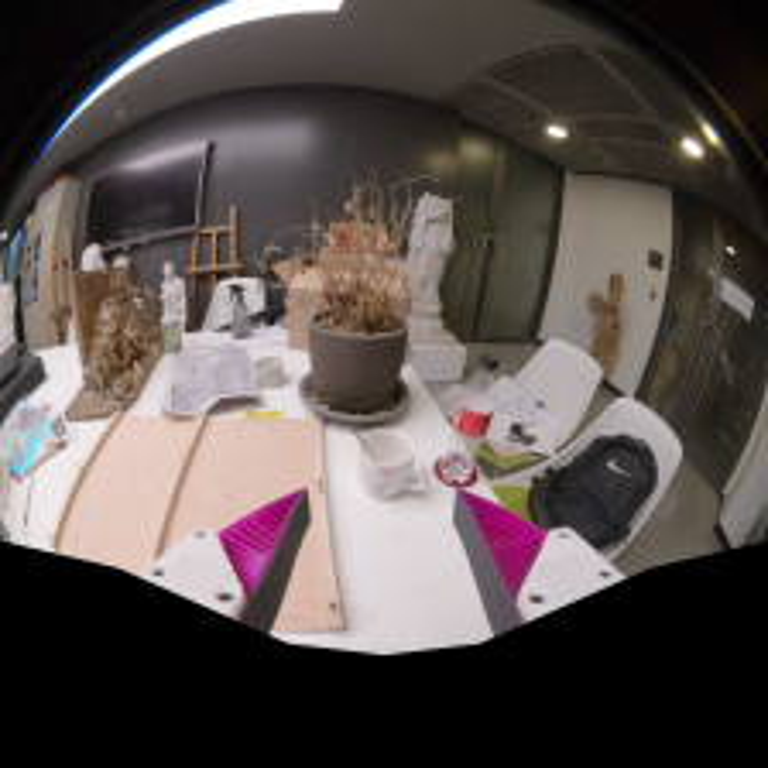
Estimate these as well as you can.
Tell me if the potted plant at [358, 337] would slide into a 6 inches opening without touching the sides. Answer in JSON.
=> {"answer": false}
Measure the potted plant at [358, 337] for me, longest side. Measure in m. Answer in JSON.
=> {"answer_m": 0.312}
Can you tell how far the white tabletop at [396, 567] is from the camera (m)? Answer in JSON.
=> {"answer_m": 0.364}
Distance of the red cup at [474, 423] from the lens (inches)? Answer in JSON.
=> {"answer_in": 17.9}
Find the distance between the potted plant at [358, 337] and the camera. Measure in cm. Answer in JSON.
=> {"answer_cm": 56.8}
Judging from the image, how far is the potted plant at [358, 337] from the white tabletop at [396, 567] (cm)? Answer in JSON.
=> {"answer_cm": 40.7}
